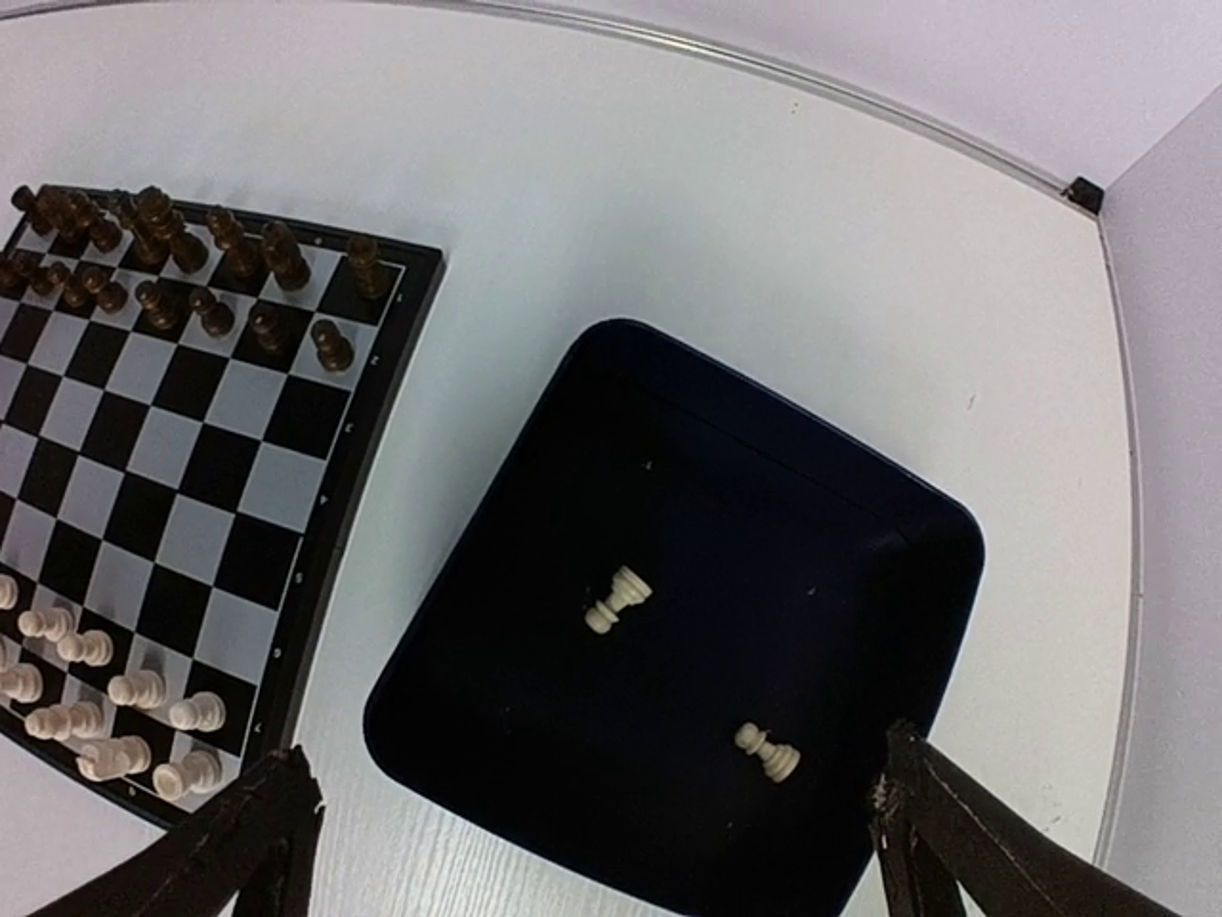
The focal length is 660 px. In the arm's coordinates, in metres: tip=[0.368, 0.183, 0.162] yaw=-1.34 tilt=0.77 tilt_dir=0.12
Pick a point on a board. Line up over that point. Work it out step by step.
Board: at (184, 469)
Going straight down, the gripper lands at: (554, 710)
Error right in the picture ≈ -0.161 m
Error up in the picture ≈ 0.094 m
Picture right, in the arm's axes = (cos(yaw), sin(yaw)) = (cos(-1.34), sin(-1.34)) = (0.229, -0.973)
Picture up, in the arm's axes = (-sin(yaw), cos(yaw)) = (0.973, 0.229)
Move = error right * picture right + error up * picture up = -0.161 * (0.229, -0.973) + 0.094 * (0.973, 0.229) = (0.055, 0.178) m
Goal = tip + move = (0.368, 0.183) + (0.055, 0.178) = (0.423, 0.361) m
Distance to move = sqrt(0.055^2 + 0.178^2) = 0.186 m
Lined up before moving (within 0.02 m)? 0.186 >= 0.02, so no
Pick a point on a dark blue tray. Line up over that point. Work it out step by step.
Dark blue tray: at (812, 574)
Going straight down, the gripper lands at: (554, 710)
Error right in the picture ≈ 0.114 m
Error up in the picture ≈ 0.053 m
Picture right, in the arm's axes = (cos(yaw), sin(yaw)) = (cos(-1.34), sin(-1.34)) = (0.229, -0.973)
Picture up, in the arm's axes = (-sin(yaw), cos(yaw)) = (0.973, 0.229)
Move = error right * picture right + error up * picture up = 0.114 * (0.229, -0.973) + 0.053 * (0.973, 0.229) = (0.078, -0.099) m
Goal = tip + move = (0.368, 0.183) + (0.078, -0.099) = (0.446, 0.084) m
Distance to move = sqrt(0.078^2 + (-0.099)^2) = 0.126 m
Lined up before moving (within 0.02 m)? 0.126 >= 0.02, so no
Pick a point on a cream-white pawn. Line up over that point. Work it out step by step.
Cream-white pawn: at (778, 759)
Going straight down, the gripper lands at: (554, 710)
Error right in the picture ≈ 0.090 m
Error up in the picture ≈ -0.024 m
Picture right, in the arm's axes = (cos(yaw), sin(yaw)) = (cos(-1.34), sin(-1.34)) = (0.229, -0.973)
Picture up, in the arm's axes = (-sin(yaw), cos(yaw)) = (0.973, 0.229)
Move = error right * picture right + error up * picture up = 0.090 * (0.229, -0.973) + (-0.024) * (0.973, 0.229) = (-0.003, -0.093) m
Goal = tip + move = (0.368, 0.183) + (-0.003, -0.093) = (0.365, 0.090) m
Distance to move = sqrt((-0.003)^2 + (-0.093)^2) = 0.093 m
Lined up before moving (within 0.02 m)? 0.093 >= 0.02, so no
